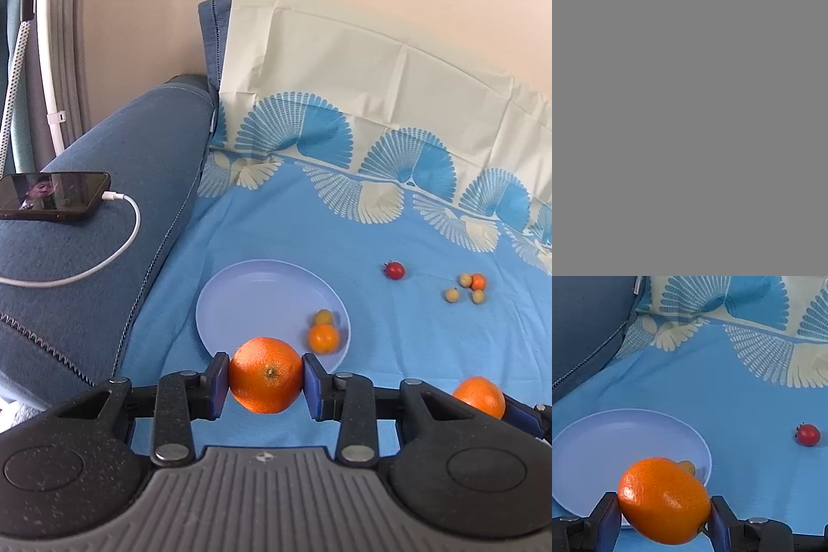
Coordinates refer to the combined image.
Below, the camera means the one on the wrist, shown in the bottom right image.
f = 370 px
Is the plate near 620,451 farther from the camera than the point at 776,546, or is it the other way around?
the plate near 620,451
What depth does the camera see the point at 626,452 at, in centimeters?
43.6 centimeters
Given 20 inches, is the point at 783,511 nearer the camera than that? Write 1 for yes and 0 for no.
1
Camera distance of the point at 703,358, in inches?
23.8 inches
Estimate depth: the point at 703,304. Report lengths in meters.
0.686 meters
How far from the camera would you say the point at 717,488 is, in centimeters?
40.6 centimeters
